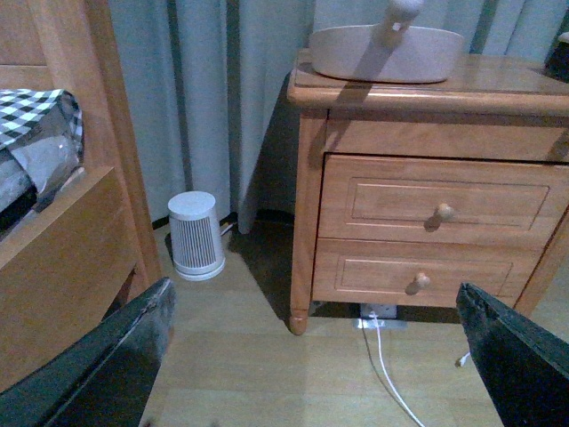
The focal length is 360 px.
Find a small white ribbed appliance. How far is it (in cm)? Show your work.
Pixel: (196, 235)
Edge pixels: (194, 191), (203, 280)
Size in the image = sqrt((203 - 194)^2 + (280 - 191)^2) = 89 px
Physical size ≈ 21.9 cm
Distance from the camera = focal length * physical size / size in the image = 360 * 21.9 / 89 = 88.6 cm
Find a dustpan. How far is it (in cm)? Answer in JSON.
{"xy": [384, 52], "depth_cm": 43.0}
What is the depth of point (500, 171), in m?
0.488
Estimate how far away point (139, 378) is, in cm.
8.0
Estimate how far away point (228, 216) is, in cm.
102.4
